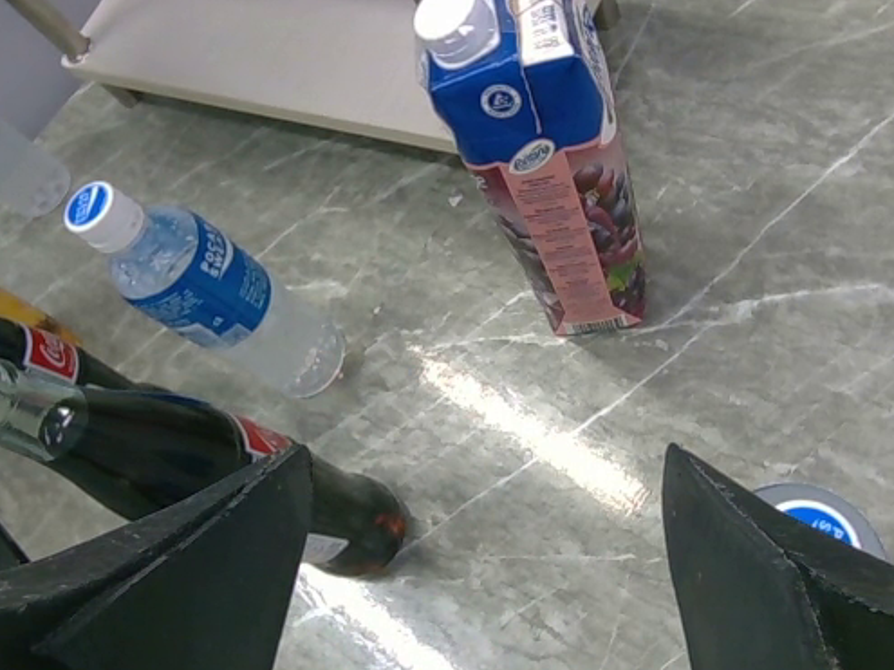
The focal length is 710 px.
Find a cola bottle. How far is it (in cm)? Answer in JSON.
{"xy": [139, 450], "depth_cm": 27.6}
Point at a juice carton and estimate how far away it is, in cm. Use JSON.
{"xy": [513, 67], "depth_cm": 27.3}
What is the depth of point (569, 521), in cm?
43.4
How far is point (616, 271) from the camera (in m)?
0.405
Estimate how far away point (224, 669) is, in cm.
10.6
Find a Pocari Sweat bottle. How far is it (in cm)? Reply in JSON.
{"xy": [176, 266], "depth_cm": 38.0}
